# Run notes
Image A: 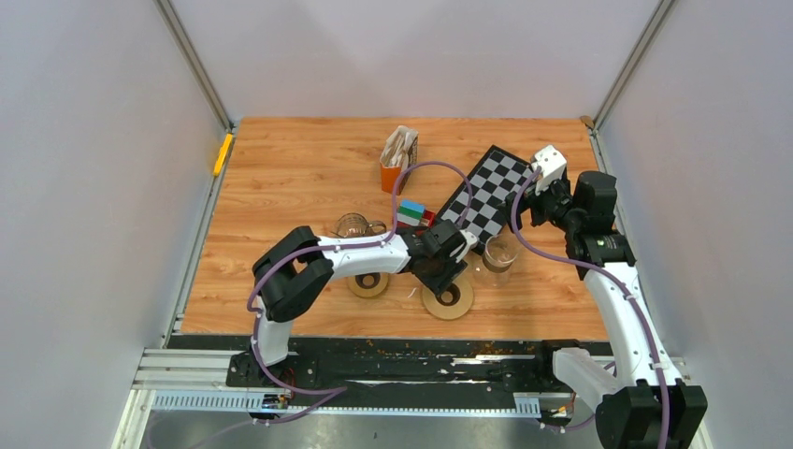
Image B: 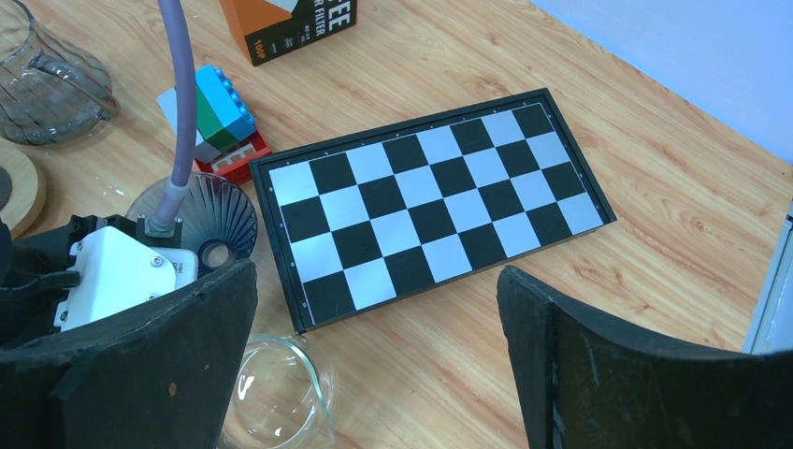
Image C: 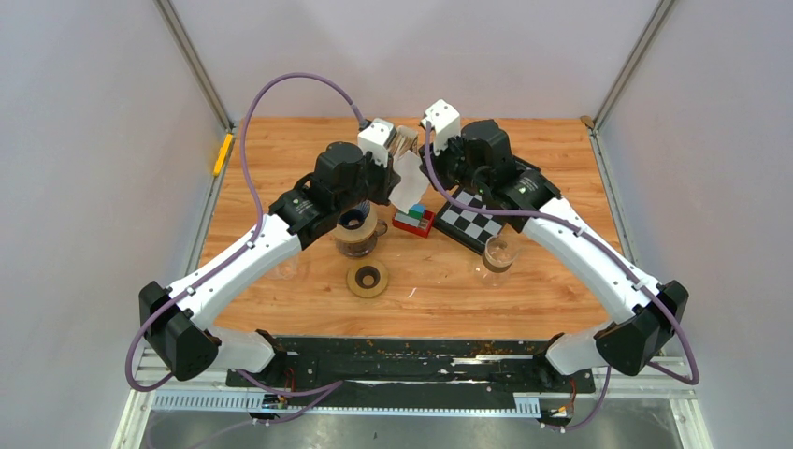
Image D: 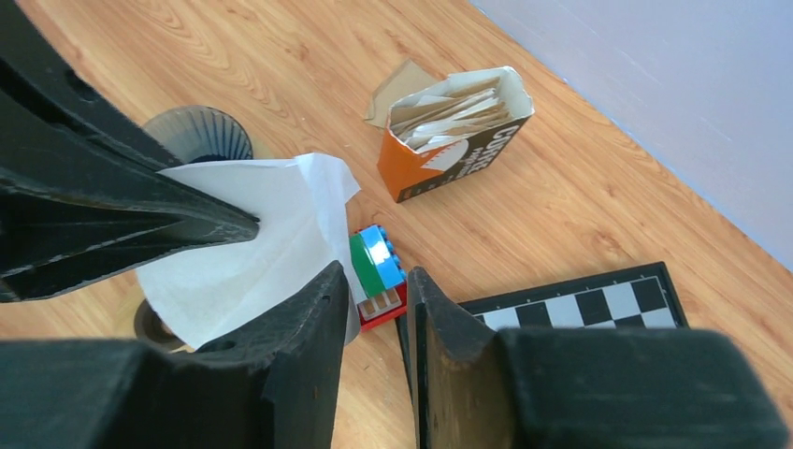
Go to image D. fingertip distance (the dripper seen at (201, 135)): 10.1 inches
